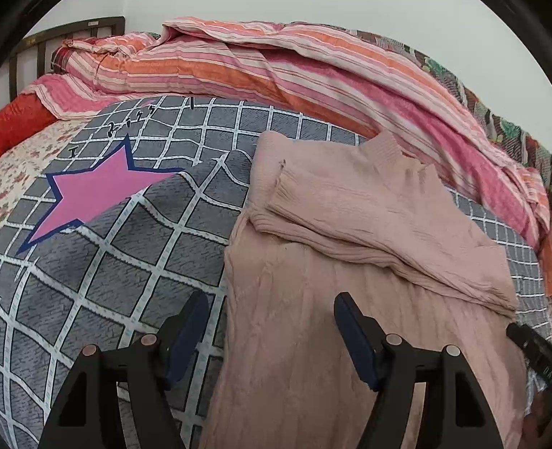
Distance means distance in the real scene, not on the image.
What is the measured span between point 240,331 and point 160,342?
0.145ft

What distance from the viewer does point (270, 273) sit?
12.8 centimetres

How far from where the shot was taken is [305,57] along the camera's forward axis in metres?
0.284

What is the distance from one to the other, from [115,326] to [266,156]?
0.608 ft

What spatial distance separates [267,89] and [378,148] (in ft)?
0.643

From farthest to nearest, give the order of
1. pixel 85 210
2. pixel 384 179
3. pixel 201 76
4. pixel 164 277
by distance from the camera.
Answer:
1. pixel 201 76
2. pixel 384 179
3. pixel 85 210
4. pixel 164 277

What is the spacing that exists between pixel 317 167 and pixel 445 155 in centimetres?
27.0

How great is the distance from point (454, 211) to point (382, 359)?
31.4cm

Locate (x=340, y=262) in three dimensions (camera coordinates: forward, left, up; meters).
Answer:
(0.152, -0.046, -0.027)

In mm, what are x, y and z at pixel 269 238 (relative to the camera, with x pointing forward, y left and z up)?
(149, 4, -9)

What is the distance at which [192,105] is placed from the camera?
0.266 metres

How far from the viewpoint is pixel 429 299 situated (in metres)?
0.145

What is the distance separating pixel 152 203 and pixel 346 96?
31.4 centimetres

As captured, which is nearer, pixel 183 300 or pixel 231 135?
pixel 183 300

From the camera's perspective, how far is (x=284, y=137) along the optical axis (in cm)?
22.6

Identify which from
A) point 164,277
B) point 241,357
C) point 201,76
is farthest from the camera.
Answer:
point 201,76

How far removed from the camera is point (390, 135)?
0.839 ft

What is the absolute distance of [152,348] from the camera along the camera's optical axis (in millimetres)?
61

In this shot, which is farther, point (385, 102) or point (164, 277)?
point (385, 102)

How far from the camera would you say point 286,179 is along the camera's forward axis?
7.26 inches

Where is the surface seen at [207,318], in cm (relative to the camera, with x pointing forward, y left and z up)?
(10.2, 3.5, -4.7)

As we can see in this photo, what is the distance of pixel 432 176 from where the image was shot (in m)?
0.276

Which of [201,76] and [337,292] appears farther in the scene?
[201,76]
